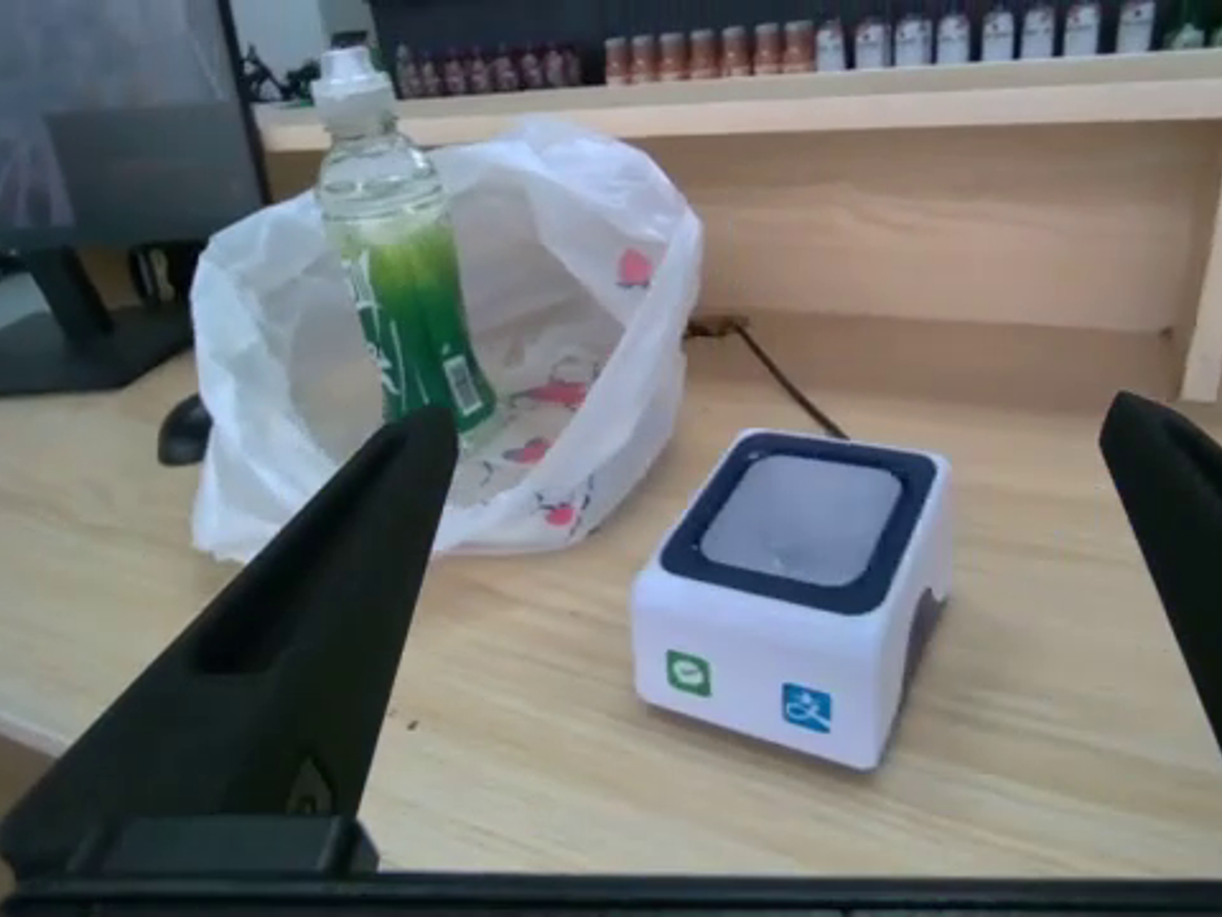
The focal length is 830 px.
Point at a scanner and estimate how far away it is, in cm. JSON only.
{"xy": [793, 599], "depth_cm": 28.3}
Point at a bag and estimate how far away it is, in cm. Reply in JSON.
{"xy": [574, 332], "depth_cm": 61.4}
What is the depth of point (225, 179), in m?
0.649
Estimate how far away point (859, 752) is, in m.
0.282
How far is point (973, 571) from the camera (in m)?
0.377
